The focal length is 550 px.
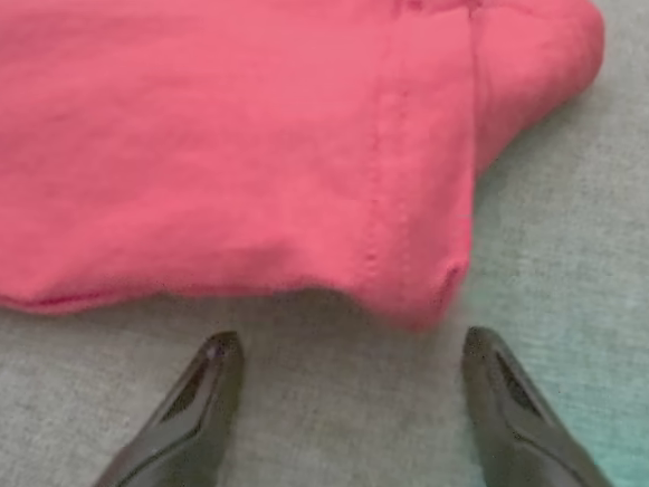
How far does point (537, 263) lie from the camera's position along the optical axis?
0.112 metres

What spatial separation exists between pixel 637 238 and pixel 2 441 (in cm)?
13.1

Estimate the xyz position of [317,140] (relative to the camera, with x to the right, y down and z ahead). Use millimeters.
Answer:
(-1, -18, 102)

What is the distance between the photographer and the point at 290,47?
13.0cm

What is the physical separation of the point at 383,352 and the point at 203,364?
3.3 centimetres

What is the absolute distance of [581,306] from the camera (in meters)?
0.104

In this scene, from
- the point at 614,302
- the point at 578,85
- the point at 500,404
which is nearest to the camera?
the point at 500,404

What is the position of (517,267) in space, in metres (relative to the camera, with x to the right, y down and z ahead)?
(0.040, 0.005, 0.112)

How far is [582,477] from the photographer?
0.220ft

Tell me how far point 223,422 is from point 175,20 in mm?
95

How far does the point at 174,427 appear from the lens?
0.260 feet

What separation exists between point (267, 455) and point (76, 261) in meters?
0.050

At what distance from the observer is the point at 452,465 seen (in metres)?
0.086

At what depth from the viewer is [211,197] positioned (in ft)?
0.322

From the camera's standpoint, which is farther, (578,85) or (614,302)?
(578,85)

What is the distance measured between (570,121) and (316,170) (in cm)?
8.2

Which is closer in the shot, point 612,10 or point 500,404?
point 500,404

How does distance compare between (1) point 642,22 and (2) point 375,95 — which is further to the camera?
(1) point 642,22

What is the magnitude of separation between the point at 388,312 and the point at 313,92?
49 millimetres

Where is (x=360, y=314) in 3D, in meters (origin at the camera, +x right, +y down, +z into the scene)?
(0.007, 0.014, 0.107)

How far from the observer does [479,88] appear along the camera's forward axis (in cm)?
11.7

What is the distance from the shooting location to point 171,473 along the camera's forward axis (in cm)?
7.3

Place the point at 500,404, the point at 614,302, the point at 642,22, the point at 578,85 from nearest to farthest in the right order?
the point at 500,404 → the point at 614,302 → the point at 578,85 → the point at 642,22
